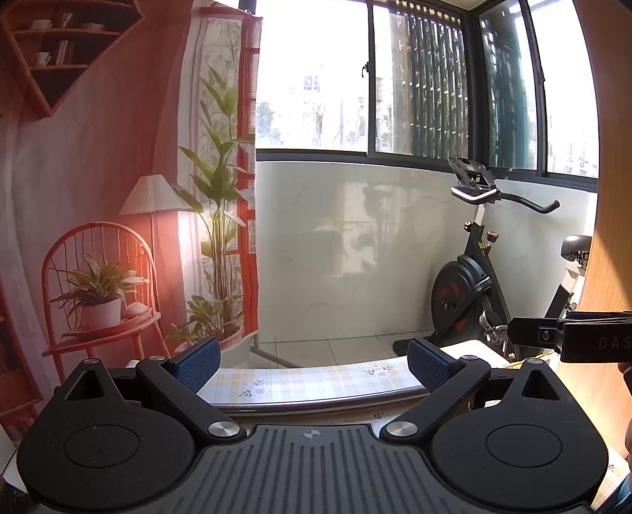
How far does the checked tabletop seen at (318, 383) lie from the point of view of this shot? Its depth is about 59.3 cm.
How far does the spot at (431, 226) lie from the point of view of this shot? Its depth is about 164.5 cm.
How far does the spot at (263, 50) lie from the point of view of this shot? Its depth is about 139.2 cm.
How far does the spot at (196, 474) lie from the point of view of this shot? Its depth is about 4.3 cm.
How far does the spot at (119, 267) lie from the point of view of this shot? Its depth is about 81.3 cm.
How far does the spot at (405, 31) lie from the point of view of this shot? Its depth is about 148.9 cm.
